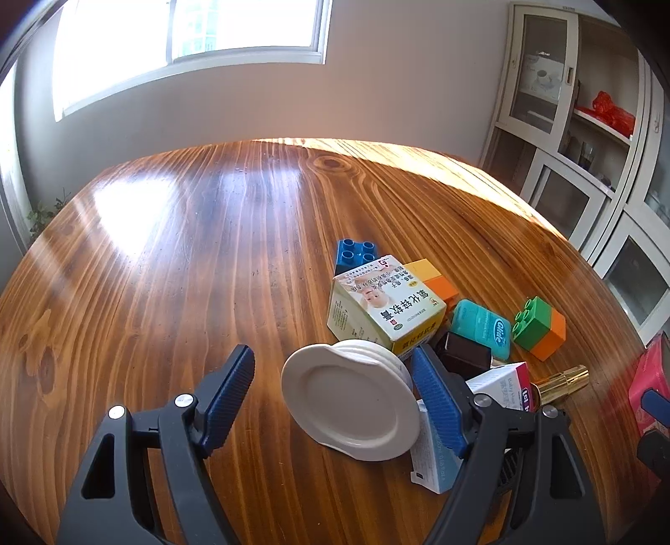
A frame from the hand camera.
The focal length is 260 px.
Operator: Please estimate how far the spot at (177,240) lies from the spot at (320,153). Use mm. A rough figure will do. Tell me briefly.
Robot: Around 326 mm.
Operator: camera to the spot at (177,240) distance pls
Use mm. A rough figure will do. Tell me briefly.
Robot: 222 mm.
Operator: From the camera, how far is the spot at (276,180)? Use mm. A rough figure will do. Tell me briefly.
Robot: Approximately 333 mm.
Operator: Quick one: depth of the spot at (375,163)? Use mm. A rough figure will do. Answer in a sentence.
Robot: It's 430 mm away.
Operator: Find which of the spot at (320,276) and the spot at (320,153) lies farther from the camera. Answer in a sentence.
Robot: The spot at (320,153) is further away.
